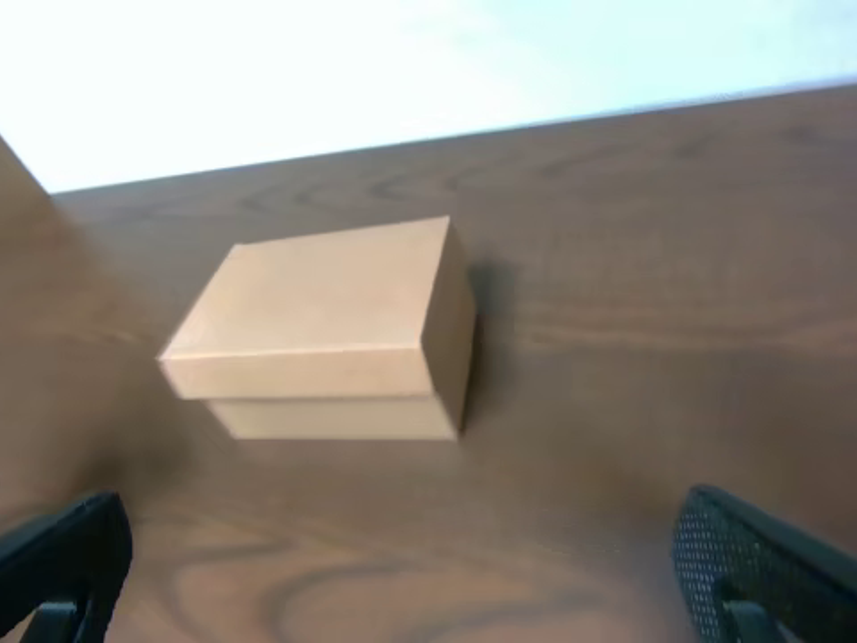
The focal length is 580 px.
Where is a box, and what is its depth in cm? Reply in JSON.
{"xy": [318, 349], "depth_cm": 36.4}
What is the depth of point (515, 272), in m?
0.517
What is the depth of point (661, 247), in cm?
48.2
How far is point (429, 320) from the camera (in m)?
0.361
